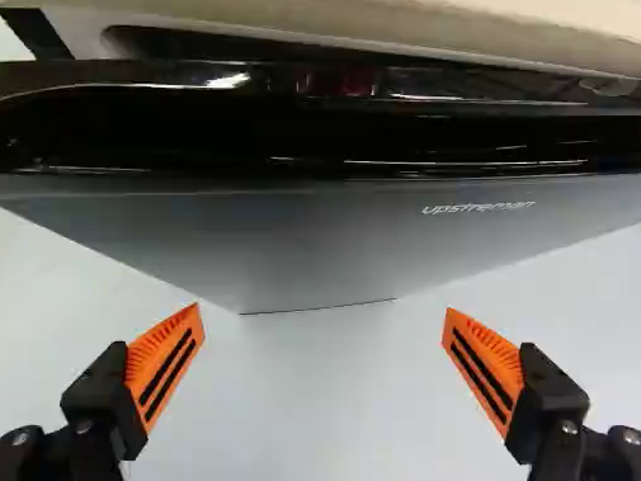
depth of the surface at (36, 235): 85.4 centimetres.
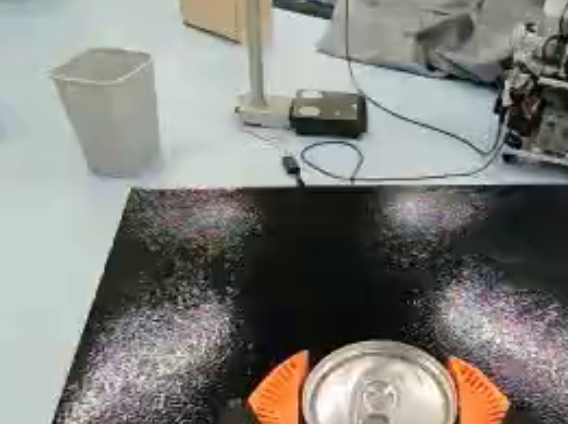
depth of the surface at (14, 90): 289.6 centimetres.
